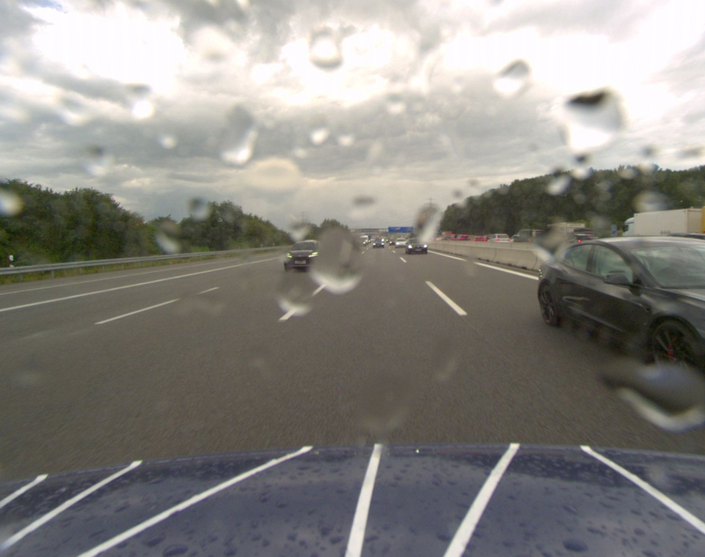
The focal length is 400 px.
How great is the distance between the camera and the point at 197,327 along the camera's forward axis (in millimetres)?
8325

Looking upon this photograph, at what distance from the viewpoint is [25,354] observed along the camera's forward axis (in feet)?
22.8

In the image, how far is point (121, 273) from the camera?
25.3m

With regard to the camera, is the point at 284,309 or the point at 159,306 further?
the point at 159,306

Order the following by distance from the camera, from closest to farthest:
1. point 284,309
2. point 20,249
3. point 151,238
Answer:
point 284,309, point 20,249, point 151,238

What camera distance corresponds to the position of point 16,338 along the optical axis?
8222 millimetres

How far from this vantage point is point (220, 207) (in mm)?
68185

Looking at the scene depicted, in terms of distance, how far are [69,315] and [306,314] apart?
5.93m

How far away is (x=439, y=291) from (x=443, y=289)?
568 mm

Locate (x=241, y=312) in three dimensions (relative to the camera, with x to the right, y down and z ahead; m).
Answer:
(-2.56, 0.77, 9.84)

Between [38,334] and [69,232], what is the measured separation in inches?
1348

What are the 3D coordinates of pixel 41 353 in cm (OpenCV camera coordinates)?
(-493, 117, 695)

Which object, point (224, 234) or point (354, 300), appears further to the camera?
point (224, 234)

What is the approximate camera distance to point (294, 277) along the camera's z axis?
1819 centimetres

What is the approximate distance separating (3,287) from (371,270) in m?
16.7

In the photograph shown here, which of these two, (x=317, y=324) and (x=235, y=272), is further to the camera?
(x=235, y=272)

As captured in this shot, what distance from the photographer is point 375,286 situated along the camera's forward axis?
14049 mm

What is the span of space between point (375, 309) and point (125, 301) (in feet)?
26.1

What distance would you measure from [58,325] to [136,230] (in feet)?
134

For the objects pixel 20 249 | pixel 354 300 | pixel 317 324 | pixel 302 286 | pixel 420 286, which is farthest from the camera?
pixel 20 249

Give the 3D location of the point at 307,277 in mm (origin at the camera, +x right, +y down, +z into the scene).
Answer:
(-1901, -104, 18158)

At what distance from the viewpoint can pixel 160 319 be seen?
9.39 m

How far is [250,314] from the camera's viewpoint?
375 inches
